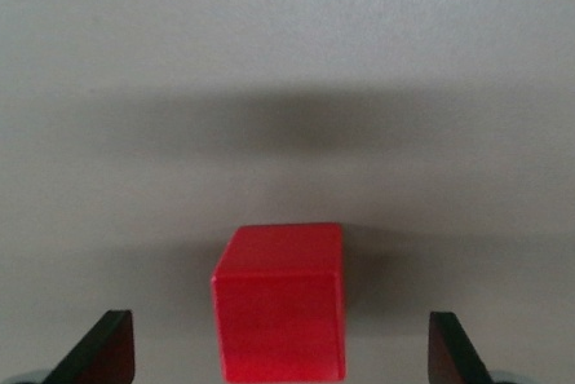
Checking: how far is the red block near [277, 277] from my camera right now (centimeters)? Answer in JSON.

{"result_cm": 17.8}

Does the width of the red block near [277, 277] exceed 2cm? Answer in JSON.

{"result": true}

